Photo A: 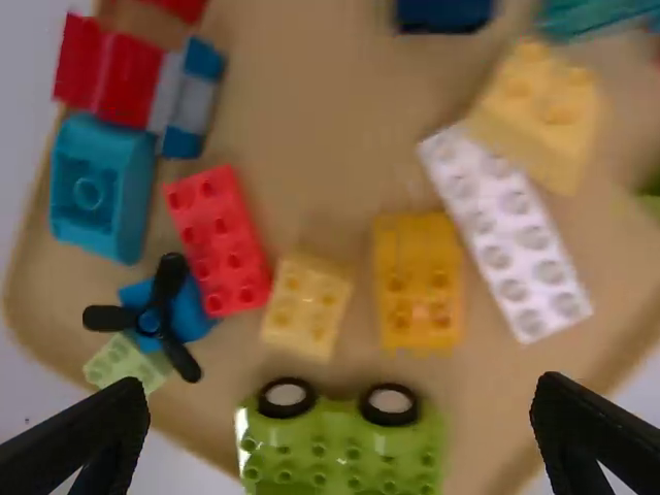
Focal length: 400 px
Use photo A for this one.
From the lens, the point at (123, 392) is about 8.5 centimeters away.
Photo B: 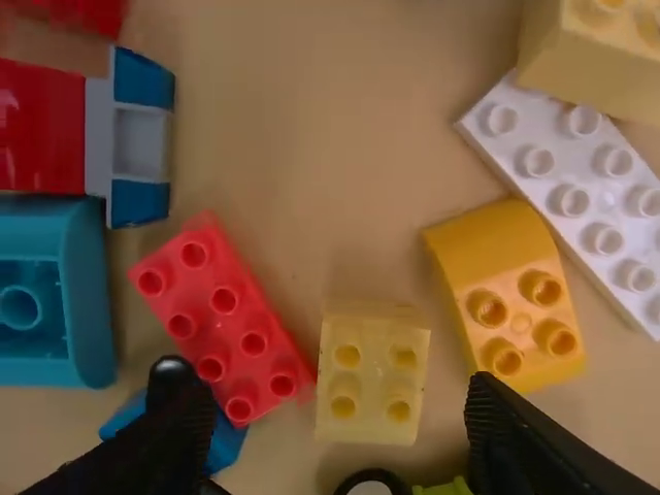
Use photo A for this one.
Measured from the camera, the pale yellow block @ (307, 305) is 16.7 centimeters away.
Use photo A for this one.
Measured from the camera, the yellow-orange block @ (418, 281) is 15.9 centimeters away.
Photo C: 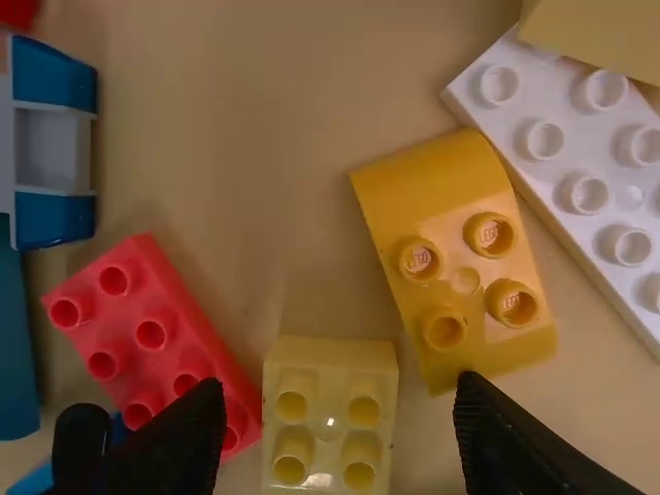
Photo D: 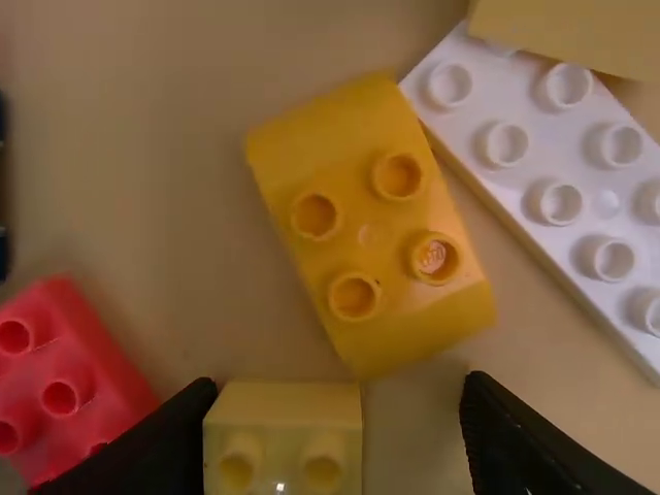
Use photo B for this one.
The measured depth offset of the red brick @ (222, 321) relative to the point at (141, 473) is 6.6 centimeters.
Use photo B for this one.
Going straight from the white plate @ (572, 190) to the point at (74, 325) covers 15.3 centimeters.
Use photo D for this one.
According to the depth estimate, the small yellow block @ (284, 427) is 8.1 centimeters from the camera.
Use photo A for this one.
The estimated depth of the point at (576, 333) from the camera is 17.5 centimeters.
